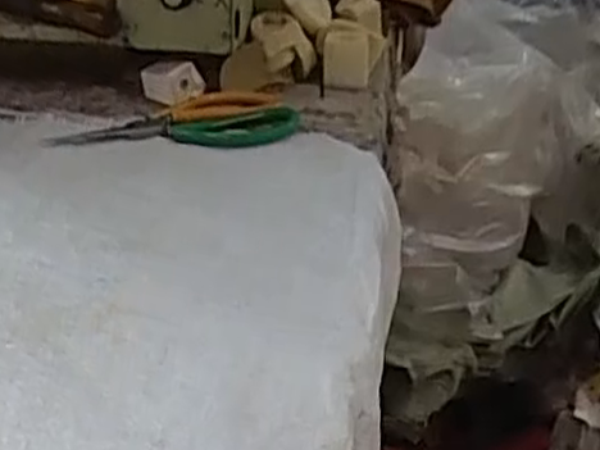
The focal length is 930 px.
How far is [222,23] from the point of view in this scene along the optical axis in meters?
0.767

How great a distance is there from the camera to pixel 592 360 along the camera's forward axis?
54.41 inches

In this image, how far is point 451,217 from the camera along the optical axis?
124.3 centimetres

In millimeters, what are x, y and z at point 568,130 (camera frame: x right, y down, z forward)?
(364, -129, 1344)

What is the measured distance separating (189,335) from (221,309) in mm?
31

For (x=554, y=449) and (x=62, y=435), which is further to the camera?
(x=554, y=449)

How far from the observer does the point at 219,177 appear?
2.161ft

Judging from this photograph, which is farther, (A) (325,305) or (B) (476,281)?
(B) (476,281)

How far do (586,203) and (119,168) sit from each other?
101.4 centimetres

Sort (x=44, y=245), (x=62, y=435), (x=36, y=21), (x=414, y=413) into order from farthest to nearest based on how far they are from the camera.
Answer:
1. (x=414, y=413)
2. (x=36, y=21)
3. (x=44, y=245)
4. (x=62, y=435)

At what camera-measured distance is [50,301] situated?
51.3 cm

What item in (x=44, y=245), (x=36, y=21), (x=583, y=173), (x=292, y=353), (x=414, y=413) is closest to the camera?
(x=292, y=353)

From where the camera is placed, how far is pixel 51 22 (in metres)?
0.787

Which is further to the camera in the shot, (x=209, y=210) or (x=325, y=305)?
(x=209, y=210)

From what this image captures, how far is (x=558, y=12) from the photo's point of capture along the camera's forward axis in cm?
147.9

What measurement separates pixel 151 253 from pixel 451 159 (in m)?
0.727

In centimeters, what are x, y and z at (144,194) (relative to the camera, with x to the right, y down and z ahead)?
(-10.6, -2.1, 62.8)

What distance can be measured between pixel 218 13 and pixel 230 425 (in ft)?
1.392

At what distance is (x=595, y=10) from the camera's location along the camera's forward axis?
5.086 ft

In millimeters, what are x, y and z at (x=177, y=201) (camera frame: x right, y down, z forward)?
(-82, -16, 619)

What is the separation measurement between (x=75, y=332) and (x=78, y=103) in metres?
0.358

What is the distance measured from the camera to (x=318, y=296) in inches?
21.17

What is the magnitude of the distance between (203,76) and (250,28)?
0.270ft
